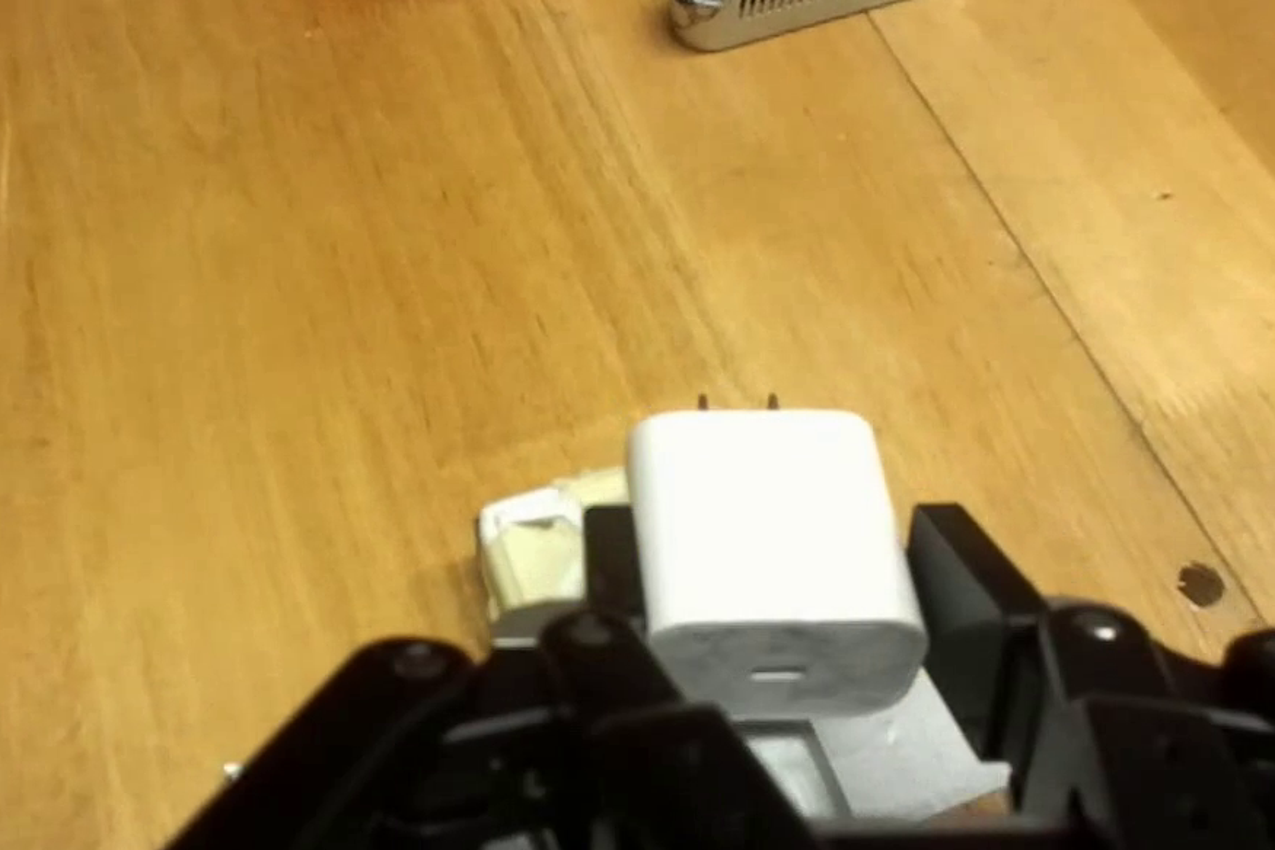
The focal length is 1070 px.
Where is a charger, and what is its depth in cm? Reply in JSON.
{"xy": [789, 639], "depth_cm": 15.5}
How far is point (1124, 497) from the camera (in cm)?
24.4
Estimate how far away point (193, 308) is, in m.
0.262
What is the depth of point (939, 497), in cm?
24.3
